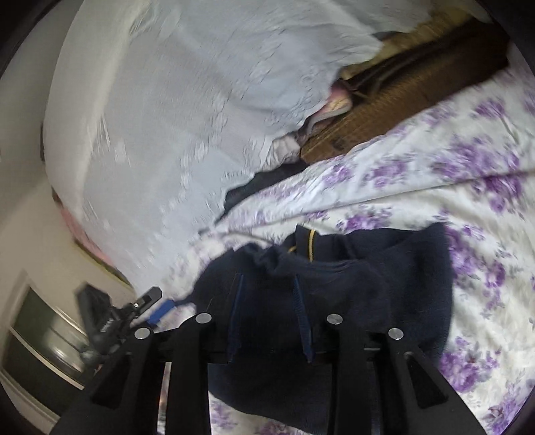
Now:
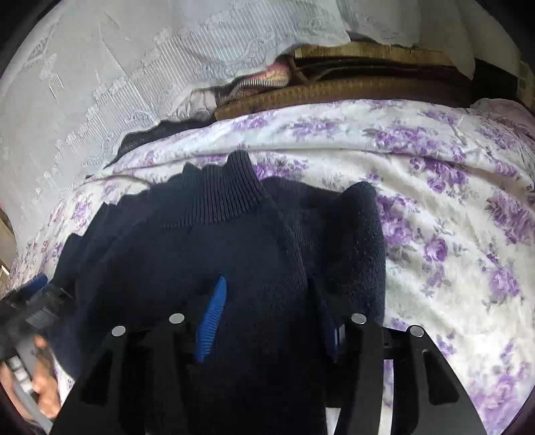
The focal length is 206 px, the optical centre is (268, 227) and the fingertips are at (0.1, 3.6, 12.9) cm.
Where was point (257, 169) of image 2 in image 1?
[355, 221]
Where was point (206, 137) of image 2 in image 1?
[305, 195]
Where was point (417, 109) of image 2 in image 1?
[468, 107]
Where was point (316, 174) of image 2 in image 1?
[399, 218]
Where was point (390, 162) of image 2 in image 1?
[456, 192]
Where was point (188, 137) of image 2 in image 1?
[289, 195]
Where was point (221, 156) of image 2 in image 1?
[323, 212]
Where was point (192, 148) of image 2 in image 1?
[296, 208]
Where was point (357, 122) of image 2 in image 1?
[422, 154]
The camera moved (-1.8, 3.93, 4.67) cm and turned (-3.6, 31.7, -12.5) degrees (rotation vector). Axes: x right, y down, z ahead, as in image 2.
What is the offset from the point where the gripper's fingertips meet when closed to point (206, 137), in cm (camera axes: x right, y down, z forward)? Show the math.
In image 1: (305, 195)
Lens distortion: too large to triangulate
Depth ≈ 21.5 cm
Right of the camera ≈ -7.3 cm
Down from the camera ≈ -10.6 cm
From the fingertips = (right, down, depth) - fingertips = (-7.3, -10.6, 21.5) - (0.1, 3.6, 12.9) = (-7.4, -14.2, 8.6) cm
Is that point where the fingertips would close? no
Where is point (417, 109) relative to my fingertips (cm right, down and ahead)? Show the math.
In image 1: (468, 107)
Lens distortion: too large to triangulate
Depth ≈ 16.5 cm
Right of the camera ≈ 17.7 cm
Down from the camera ≈ -14.1 cm
From the fingertips = (right, down, depth) - fingertips = (17.7, -14.1, 16.5) - (0.1, 3.6, 12.9) = (17.6, -17.7, 3.6) cm
Is that point where the fingertips would close? no
